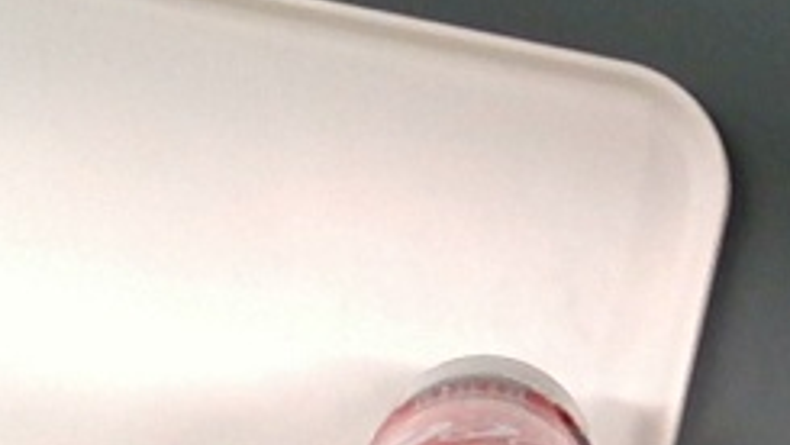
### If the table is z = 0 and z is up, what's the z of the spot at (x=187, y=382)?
It's 0.0 inches up.

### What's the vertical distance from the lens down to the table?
It's 14.1 inches up.

